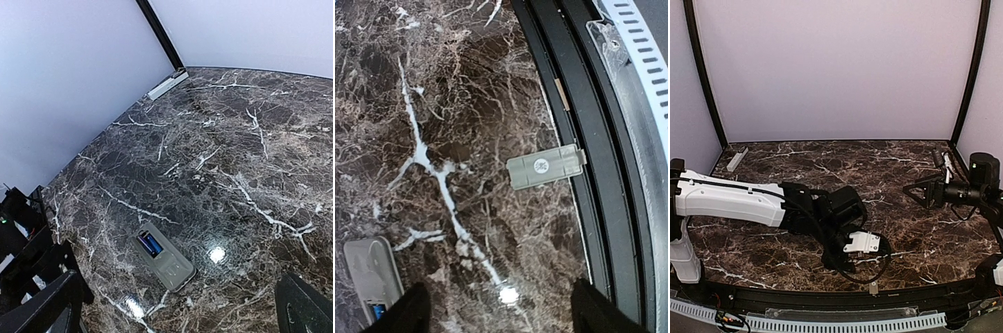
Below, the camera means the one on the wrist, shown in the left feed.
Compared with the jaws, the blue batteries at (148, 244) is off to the left.
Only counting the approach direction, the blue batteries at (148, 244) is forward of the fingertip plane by 8.1 inches.
